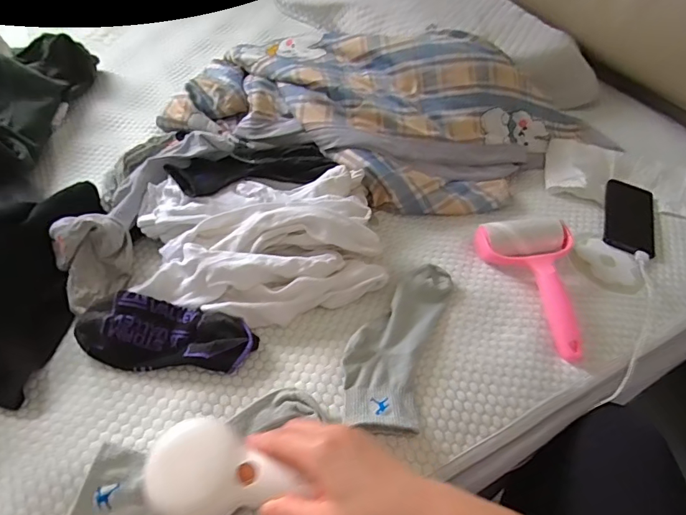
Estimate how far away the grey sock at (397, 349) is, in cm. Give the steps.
Edge pixels: (423, 265), (382, 431)
Real span parallel to the image plane ≈ 19.0 cm
Span in the image = √((423 - 382)² + (431 - 265)²) = 171 px
Focal length ≈ 450 px
Distance from the camera = focal length · real span / span in the image = 450 · 19.0 / 171 = 50.0 cm
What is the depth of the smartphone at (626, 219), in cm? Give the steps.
Edge pixels: (629, 184), (629, 253)
Real span parallel to the image plane ≈ 10.4 cm
Span in the image = 253 - 184 = 69 px
Distance from the camera = focal length · real span / span in the image = 450 · 10.4 / 69 = 67.8 cm
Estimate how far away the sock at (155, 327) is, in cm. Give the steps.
Edge pixels: (77, 319), (246, 358)
Real span parallel to the image plane ≈ 18.3 cm
Span in the image = √((246 - 77)² + (358 - 319)²) = 173 px
Distance from the camera = focal length · real span / span in the image = 450 · 18.3 / 173 = 47.6 cm
